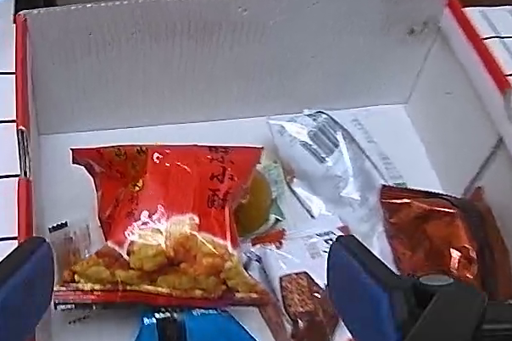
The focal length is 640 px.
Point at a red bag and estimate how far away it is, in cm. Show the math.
Position in the image: (167, 199)
Edge pixels: (161, 145), (161, 304)
Span in pixels = 304 − 145 = 159 px
Physical span ≈ 7.8 cm
Distance from the camera = focal length × physical span ÷ span in pixels = 640 × 7.8 ÷ 159 = 31.4 cm
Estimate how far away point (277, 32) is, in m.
0.392
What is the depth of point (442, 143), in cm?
41.5
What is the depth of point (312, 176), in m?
0.385
